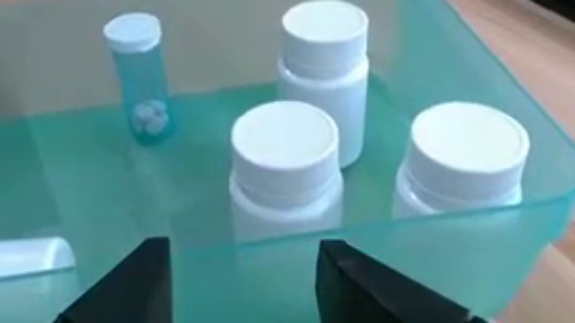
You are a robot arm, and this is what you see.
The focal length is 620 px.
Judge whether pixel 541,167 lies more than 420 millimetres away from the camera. no
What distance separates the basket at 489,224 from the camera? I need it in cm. about 18.7 centimetres
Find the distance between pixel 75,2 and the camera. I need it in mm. about 293 millimetres
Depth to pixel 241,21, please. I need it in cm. about 31.9 centimetres
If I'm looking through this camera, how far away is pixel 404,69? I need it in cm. about 32.8 centimetres
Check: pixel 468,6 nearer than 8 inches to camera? no
